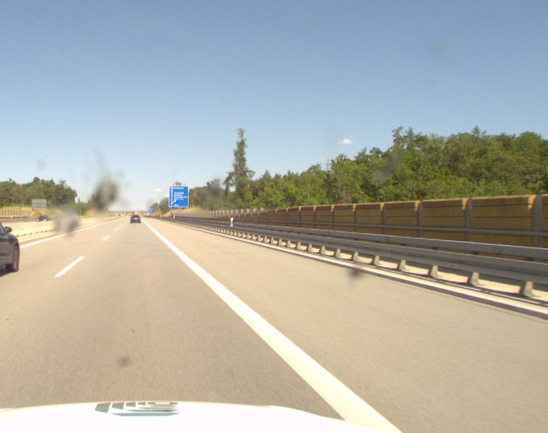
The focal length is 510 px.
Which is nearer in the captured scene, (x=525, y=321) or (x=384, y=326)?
(x=384, y=326)

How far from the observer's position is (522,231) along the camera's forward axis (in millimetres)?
11734

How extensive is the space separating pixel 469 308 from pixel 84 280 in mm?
7235

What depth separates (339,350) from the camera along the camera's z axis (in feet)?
19.5

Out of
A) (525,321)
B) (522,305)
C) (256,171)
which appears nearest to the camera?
(525,321)

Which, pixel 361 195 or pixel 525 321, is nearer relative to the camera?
pixel 525 321

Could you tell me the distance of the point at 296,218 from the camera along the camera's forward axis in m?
25.7

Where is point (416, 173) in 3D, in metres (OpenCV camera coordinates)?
(16.58, -5.37, 70.94)

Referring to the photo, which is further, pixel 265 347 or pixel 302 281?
pixel 302 281

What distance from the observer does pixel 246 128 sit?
67.4 m

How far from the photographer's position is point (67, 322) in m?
6.56

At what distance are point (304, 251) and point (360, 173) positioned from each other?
53038 mm

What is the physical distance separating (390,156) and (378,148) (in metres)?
1.90

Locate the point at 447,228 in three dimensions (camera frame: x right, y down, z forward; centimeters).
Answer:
(397, 29, 1418)

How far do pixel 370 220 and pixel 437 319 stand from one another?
1050 cm

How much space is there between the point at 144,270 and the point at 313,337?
768 centimetres

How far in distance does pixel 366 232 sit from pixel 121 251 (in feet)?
29.1

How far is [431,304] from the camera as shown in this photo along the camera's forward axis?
9.12 m

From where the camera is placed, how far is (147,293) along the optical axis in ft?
30.4

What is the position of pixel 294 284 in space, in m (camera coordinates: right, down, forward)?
(0.31, 1.39, 11.12)

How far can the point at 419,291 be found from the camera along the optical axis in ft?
34.2

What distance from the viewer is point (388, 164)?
2686 inches

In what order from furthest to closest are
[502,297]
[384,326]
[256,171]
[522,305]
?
[256,171] → [502,297] → [522,305] → [384,326]
